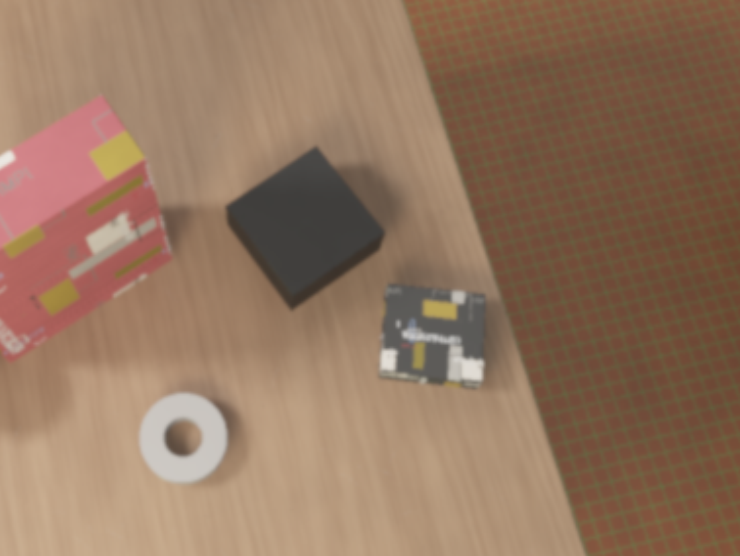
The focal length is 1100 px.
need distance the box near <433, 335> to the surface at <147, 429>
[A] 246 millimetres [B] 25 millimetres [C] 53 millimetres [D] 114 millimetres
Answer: A
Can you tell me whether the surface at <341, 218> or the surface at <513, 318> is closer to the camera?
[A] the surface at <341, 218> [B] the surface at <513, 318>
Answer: A
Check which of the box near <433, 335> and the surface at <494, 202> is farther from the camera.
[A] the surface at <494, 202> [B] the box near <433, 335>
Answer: A
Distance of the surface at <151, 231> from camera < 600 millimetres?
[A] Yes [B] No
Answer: B
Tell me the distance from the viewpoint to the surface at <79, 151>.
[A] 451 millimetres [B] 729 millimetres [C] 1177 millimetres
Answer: B
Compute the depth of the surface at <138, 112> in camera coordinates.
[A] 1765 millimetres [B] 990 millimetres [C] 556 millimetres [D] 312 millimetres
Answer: B
